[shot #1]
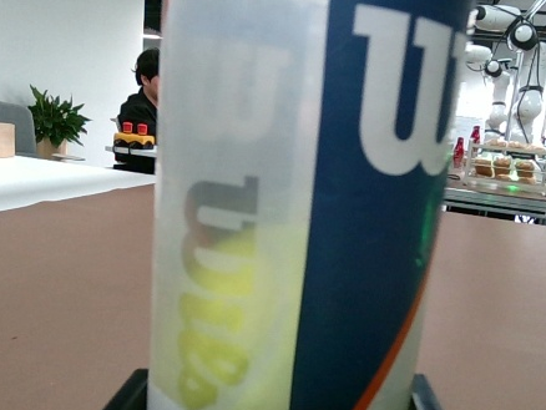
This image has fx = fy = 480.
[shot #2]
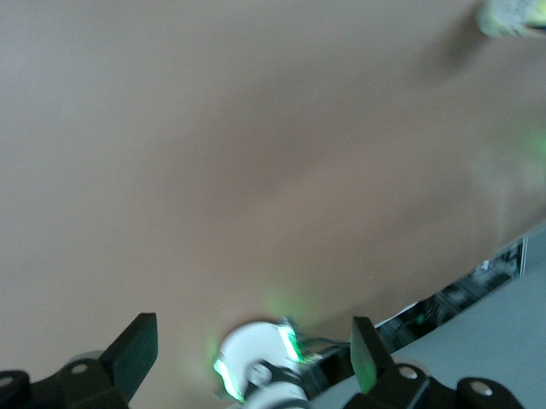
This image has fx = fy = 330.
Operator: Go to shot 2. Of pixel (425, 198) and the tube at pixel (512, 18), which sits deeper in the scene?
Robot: pixel (425, 198)
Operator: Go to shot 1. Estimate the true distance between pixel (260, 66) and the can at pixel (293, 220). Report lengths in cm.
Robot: 3.0 centimeters
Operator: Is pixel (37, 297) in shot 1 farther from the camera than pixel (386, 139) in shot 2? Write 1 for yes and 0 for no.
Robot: 0
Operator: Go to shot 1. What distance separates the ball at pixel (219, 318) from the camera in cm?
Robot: 10.2 centimeters
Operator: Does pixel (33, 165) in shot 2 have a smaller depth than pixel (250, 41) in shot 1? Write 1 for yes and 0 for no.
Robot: 0
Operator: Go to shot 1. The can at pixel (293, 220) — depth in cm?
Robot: 9.6 centimeters
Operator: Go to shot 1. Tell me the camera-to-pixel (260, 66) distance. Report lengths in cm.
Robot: 9.2 centimeters
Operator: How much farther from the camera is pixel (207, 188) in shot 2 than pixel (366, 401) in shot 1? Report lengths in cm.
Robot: 44.3 centimeters
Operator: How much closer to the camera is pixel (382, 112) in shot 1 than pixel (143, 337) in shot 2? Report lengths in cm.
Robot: 4.2 centimeters
